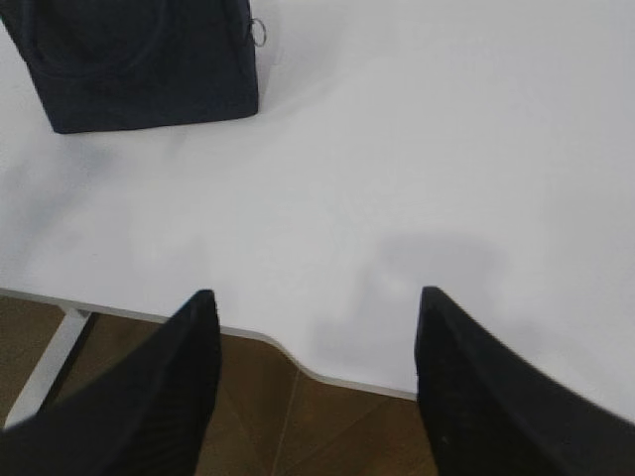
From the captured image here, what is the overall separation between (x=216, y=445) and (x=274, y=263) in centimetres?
82.4

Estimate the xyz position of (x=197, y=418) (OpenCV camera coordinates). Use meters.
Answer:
(-0.025, 0.041, 0.101)

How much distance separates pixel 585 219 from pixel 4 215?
553 mm

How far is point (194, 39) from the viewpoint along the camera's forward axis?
1.543 ft

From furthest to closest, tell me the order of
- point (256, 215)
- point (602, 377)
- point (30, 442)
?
point (256, 215), point (602, 377), point (30, 442)

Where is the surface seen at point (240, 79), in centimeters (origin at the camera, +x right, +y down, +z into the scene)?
(-8.3, -14.8, 51.3)

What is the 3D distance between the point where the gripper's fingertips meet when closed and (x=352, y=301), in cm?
29.2

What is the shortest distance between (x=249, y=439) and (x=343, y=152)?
2.723 ft

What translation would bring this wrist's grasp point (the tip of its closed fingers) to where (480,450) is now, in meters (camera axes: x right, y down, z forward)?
(0.026, 0.011, -0.044)

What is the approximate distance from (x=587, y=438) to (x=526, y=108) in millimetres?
532

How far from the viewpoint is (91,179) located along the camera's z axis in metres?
0.510

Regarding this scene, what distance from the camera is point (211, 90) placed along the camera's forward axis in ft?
1.702

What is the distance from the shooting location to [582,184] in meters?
0.468

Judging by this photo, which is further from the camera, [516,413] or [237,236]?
[237,236]

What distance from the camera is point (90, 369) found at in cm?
124.8

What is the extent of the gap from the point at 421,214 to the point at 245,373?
0.869 m

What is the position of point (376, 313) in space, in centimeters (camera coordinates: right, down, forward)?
(4.7, 7.7, 40.1)

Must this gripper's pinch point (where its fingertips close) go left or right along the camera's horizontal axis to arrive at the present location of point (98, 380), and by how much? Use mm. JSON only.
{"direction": "left", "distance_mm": 35}

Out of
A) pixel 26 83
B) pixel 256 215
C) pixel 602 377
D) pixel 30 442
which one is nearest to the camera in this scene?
pixel 30 442

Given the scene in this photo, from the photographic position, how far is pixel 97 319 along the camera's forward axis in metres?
1.329

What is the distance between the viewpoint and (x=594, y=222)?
1.446 feet

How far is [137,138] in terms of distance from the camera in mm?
545

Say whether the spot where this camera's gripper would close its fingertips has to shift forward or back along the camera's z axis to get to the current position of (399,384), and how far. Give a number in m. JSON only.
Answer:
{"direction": "forward", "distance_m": 0.243}

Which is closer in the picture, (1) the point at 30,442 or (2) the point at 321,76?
(1) the point at 30,442

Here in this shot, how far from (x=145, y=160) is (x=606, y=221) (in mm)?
457

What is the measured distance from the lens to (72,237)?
465 millimetres

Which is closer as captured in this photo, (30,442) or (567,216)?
(30,442)
